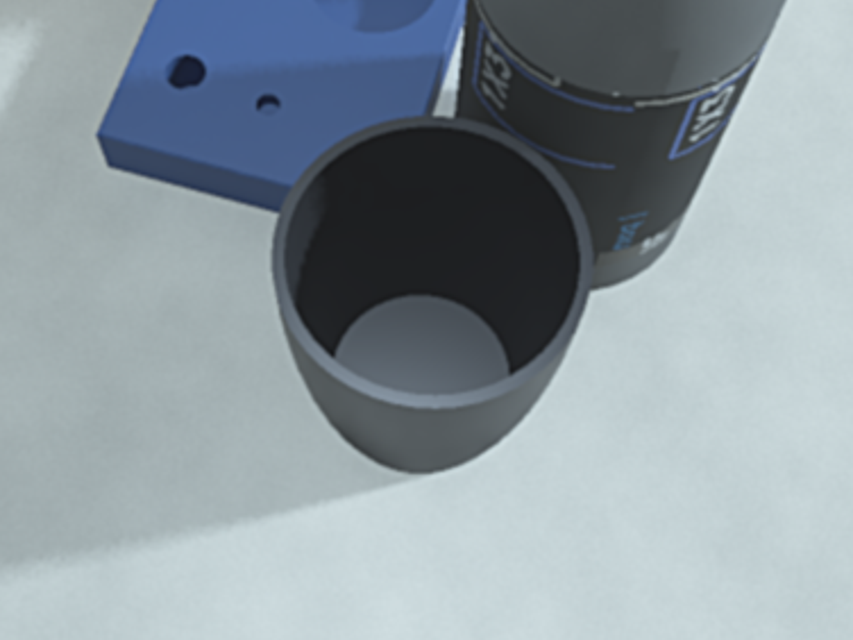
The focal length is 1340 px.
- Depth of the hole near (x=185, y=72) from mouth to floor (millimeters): 15 millimetres
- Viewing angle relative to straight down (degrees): 22°
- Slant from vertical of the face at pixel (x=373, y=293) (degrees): 13°
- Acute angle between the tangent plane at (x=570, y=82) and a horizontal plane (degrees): 89°
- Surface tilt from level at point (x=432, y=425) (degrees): 89°
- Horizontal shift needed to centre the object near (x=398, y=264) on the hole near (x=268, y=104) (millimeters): 77 millimetres
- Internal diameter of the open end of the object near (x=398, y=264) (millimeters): 55 millimetres
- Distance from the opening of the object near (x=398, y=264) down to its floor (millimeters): 68 millimetres
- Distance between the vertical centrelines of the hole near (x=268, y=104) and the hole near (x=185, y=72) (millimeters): 23 millimetres
